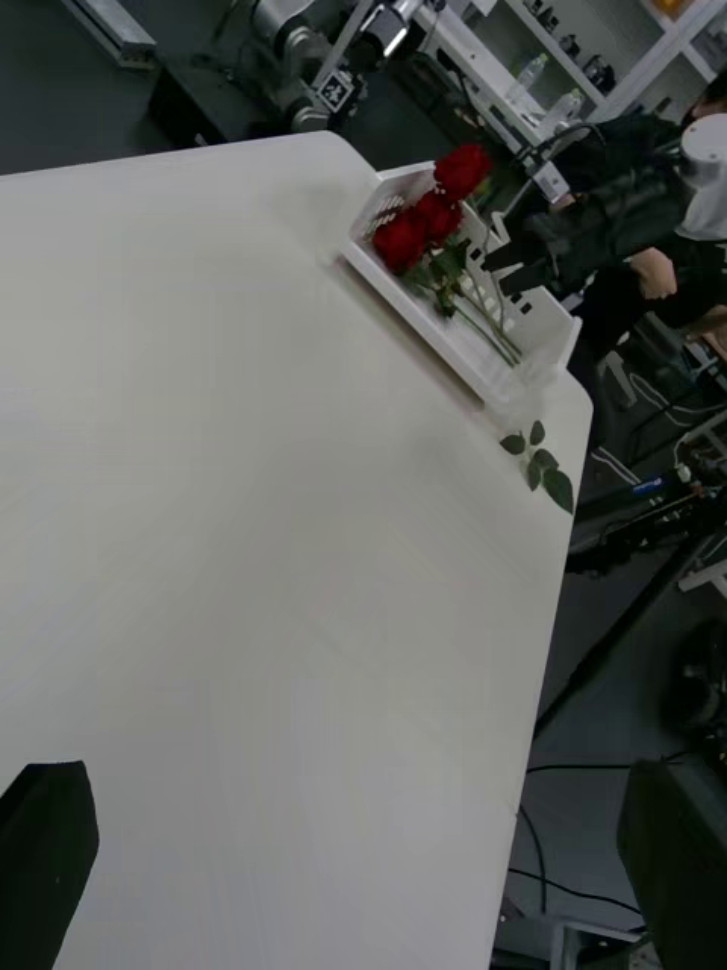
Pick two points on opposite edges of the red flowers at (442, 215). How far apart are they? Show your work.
Actual span ≈ 7.0 cm
Opposite edges: (421, 196), (456, 228)
Span in the image = √((456 − 421)² + (228 − 196)²) = 47 px
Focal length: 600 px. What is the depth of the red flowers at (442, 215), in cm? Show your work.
Distance = focal length × actual span / span in the image = 600 × 7.0 / 47 = 89.4 cm
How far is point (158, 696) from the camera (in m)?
0.386
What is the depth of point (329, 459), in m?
0.611
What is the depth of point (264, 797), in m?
0.392
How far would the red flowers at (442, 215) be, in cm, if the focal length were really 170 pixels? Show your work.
Distance = focal length × actual span / span in the image = 170 × 7.0 / 47 = 25.3 cm
